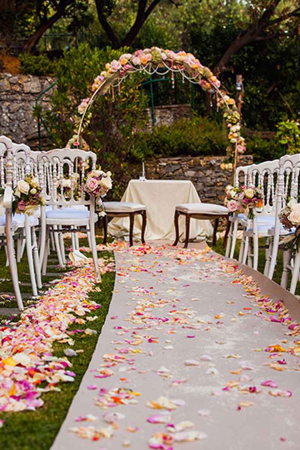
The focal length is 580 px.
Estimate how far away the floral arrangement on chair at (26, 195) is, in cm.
405.9
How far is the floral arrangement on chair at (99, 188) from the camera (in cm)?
493.4
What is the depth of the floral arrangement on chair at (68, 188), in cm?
518.8
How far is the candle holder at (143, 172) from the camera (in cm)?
803.9
